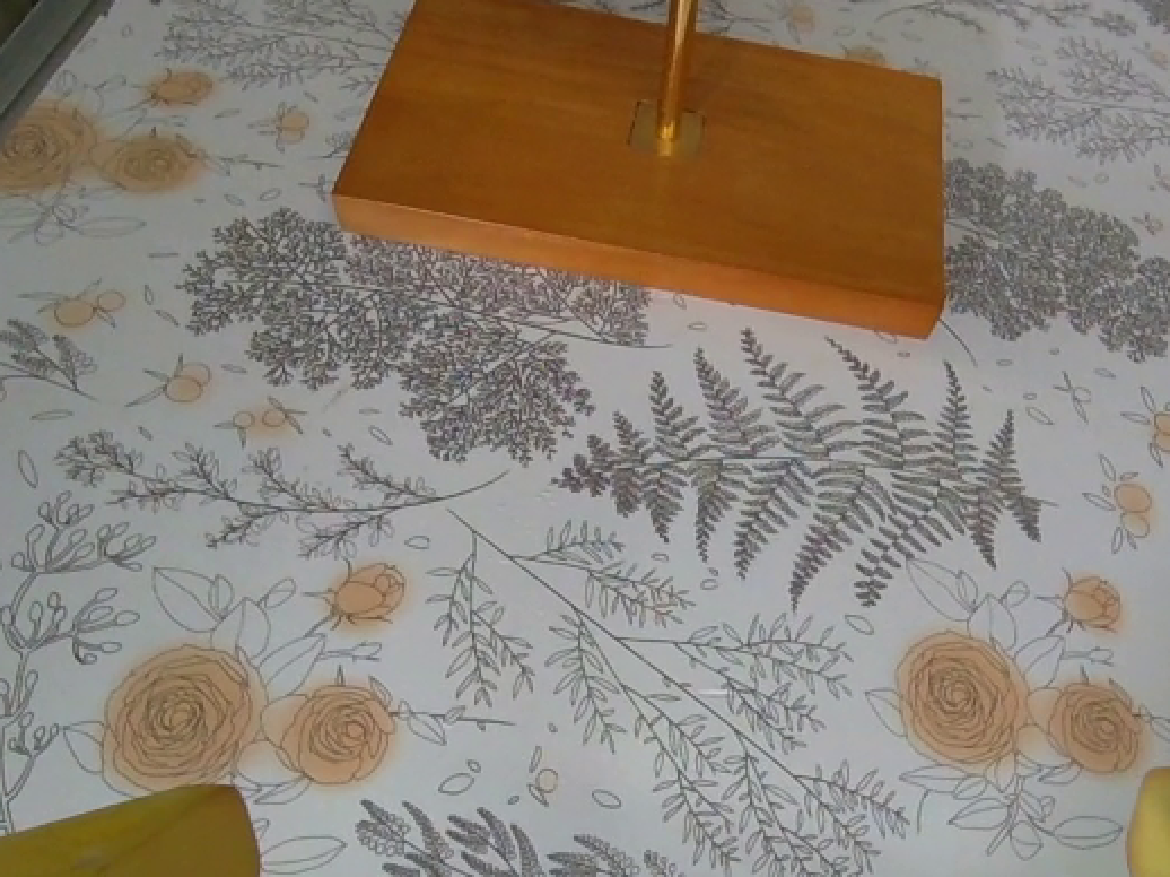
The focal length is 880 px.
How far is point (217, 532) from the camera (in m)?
0.255
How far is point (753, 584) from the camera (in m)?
0.267
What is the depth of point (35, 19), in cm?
34.3
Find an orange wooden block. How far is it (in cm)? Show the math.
Location: (493, 148)
Opposite edges: (372, 102), (942, 208)
Size in the image = √((942 - 372)² + (208 - 102)²) = 580 px
Actual size ≈ 21.1 cm
Distance from the camera = focal length · actual size / size in the image = 880 · 21.1 / 580 = 32.0 cm
